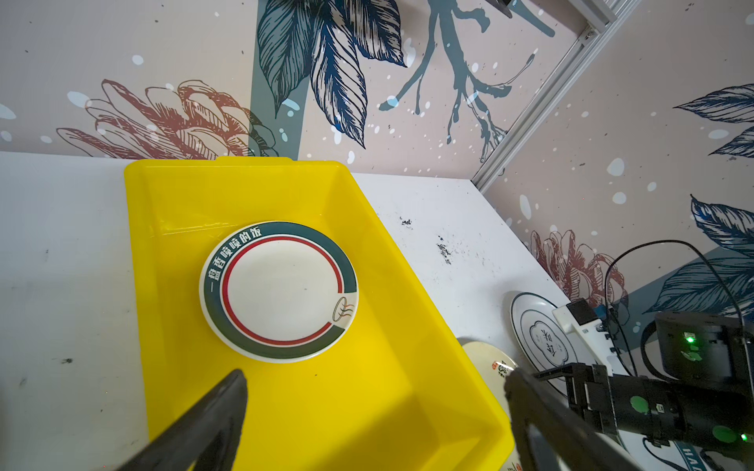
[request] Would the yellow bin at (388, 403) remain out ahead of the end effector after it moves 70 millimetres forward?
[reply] yes
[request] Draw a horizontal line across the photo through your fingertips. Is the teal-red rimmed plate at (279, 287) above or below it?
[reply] In the photo, the teal-red rimmed plate at (279, 287) is above the fingertips.
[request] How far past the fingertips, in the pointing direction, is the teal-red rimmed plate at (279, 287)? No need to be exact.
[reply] 0.20 metres from the fingertips.
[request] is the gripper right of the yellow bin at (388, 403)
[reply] no
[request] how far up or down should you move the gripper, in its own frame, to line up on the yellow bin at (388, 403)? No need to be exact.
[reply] The gripper should go 0.21 metres down.
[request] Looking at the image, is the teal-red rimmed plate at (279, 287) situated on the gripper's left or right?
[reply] Left, judging by the image.
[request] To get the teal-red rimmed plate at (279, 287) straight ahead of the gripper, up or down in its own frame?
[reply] Move the gripper down.
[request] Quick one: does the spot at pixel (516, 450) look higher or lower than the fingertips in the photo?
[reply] In the photo, the spot at pixel (516, 450) appears lower than the fingertips.
